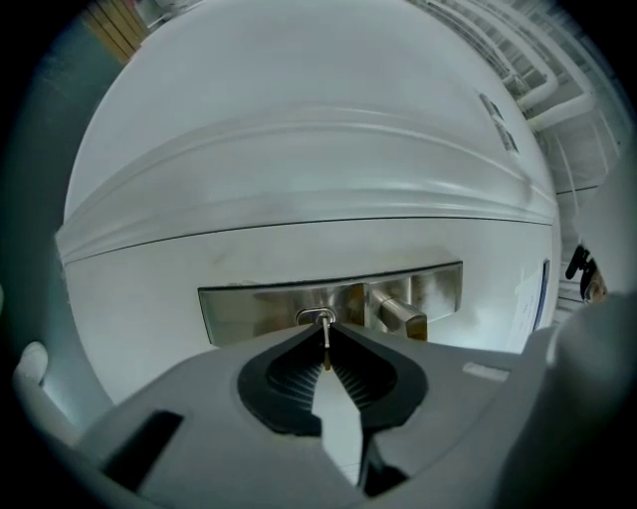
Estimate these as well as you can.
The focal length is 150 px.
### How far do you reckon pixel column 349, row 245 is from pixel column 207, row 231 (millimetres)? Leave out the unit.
140

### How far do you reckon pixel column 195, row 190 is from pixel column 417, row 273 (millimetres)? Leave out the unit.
247

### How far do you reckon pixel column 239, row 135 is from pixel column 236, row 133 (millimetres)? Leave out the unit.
4

